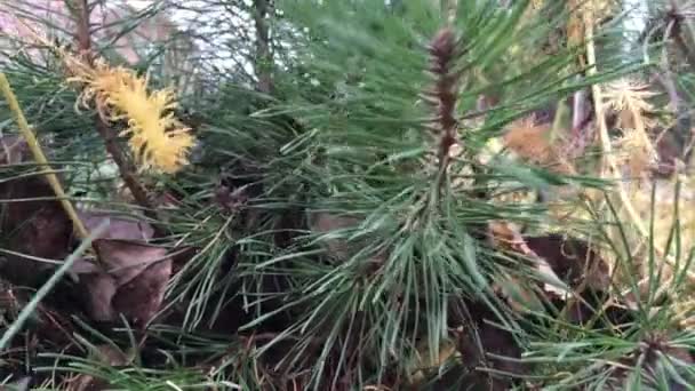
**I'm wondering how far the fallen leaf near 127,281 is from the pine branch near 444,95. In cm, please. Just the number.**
20.9

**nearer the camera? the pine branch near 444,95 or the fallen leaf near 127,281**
pine branch

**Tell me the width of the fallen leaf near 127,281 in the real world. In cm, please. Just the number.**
4.7

